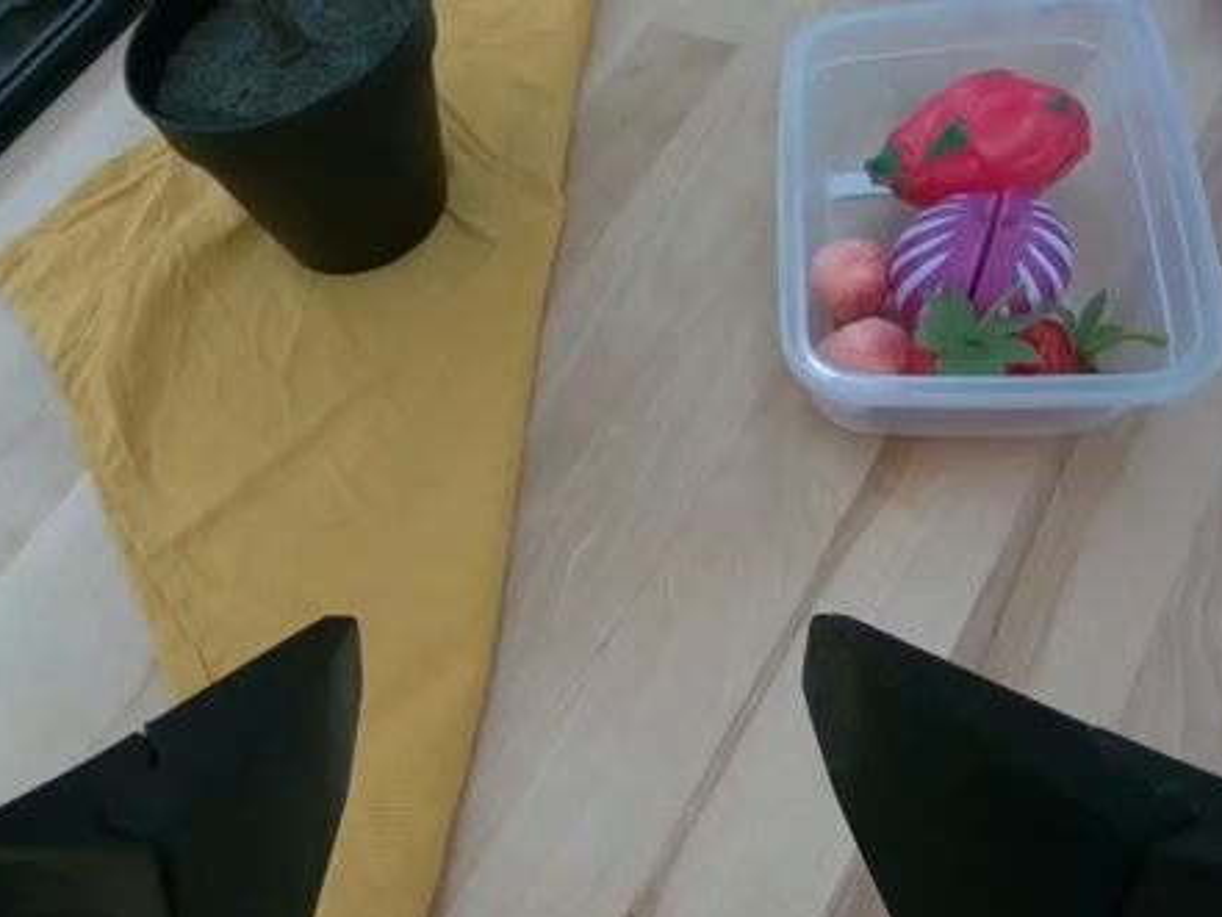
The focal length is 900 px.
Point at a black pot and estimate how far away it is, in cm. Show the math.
Location: (331, 170)
Edge pixels: (167, 137), (439, 137)
Size in pixels = 439 - 167 = 272 px
True size ≈ 10.3 cm
Depth = focal length * true size / size in pixels = 900 * 10.3 / 272 = 34.1 cm
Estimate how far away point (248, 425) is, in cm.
36.9
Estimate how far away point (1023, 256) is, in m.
0.28
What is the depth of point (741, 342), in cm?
33.8
